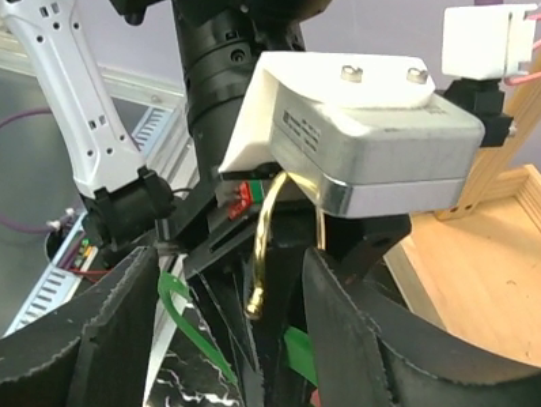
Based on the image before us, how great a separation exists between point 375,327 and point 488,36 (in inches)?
3.50

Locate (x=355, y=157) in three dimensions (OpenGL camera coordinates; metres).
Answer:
(0.019, 0.010, -0.119)

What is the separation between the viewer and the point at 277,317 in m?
0.201

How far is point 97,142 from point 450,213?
0.457 metres

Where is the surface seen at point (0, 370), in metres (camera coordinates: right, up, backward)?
(-0.034, -0.021, -0.065)

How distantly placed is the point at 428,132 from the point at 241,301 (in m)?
0.109

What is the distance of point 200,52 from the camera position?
0.716ft

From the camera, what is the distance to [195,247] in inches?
9.14

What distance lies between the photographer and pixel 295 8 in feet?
0.634

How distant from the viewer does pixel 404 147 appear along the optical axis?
12.2 centimetres

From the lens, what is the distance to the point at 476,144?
0.132 metres

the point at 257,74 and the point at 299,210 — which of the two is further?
the point at 299,210

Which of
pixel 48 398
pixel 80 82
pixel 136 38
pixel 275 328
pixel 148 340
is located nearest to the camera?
pixel 48 398

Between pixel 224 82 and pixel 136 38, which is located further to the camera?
pixel 136 38

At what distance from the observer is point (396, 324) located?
91 mm

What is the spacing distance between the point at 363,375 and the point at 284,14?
14.7 centimetres

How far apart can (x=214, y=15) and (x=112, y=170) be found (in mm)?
317

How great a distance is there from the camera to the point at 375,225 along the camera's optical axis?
18.1cm

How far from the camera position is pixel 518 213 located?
0.740 meters

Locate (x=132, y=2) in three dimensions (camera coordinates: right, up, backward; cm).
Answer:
(-6.1, 8.9, -23.0)

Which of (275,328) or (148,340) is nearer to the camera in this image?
(148,340)

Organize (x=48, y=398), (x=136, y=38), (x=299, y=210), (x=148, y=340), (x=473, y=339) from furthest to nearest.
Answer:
(x=136, y=38), (x=473, y=339), (x=299, y=210), (x=148, y=340), (x=48, y=398)

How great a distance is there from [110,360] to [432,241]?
649mm
